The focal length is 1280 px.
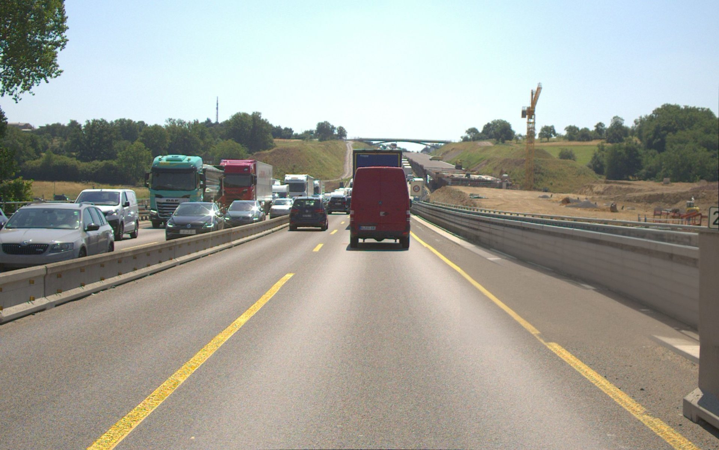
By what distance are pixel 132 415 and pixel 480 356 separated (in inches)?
187

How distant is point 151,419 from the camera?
901cm

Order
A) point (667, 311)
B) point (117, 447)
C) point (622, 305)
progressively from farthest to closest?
point (622, 305) > point (667, 311) > point (117, 447)

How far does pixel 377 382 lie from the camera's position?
11.0m

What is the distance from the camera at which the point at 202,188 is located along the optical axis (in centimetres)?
6485

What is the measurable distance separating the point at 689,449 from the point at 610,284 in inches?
567

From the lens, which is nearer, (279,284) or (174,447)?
(174,447)

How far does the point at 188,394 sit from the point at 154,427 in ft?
4.75

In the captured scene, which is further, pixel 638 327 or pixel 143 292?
pixel 143 292

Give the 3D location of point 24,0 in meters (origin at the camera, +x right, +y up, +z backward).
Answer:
(-19.37, 12.67, -74.66)

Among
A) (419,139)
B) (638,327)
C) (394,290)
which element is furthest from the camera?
(419,139)

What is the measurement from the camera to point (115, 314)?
55.9 ft

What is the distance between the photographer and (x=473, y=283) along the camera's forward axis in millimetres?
24287

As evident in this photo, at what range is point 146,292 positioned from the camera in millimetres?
20985

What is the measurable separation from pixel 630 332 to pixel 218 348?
5160 millimetres

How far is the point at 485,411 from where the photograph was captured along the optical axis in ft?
31.6

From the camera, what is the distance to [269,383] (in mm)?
10922

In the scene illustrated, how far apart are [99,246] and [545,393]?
1527 centimetres

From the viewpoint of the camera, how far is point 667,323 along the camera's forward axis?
15.9 m

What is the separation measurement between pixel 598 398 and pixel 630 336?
4.81 metres

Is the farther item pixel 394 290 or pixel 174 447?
pixel 394 290

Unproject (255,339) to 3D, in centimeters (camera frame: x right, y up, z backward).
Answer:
(-112, -131, -1426)

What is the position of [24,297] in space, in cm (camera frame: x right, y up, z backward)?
(-421, -97, -1627)
